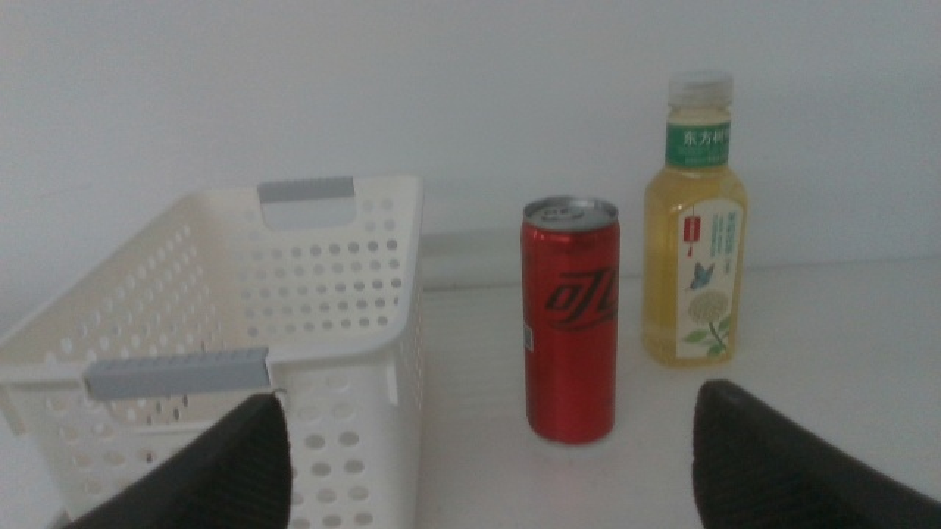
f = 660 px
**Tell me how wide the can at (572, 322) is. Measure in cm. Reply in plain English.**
The real width of the can at (572, 322) is roughly 5.4 centimeters.

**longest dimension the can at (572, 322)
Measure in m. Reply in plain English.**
The object referred to as the can at (572, 322) is roughly 0.156 meters long.

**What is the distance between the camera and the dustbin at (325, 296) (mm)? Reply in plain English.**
The dustbin at (325, 296) sits 532 millimeters from the camera.

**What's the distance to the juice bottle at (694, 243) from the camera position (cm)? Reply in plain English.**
Measured from the camera, the juice bottle at (694, 243) is 45.9 centimeters away.

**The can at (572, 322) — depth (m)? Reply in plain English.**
The distance between the lens and the can at (572, 322) is 0.380 meters.

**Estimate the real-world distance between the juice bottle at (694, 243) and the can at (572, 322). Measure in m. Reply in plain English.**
From the juice bottle at (694, 243) to the can at (572, 322) it is 0.133 meters.

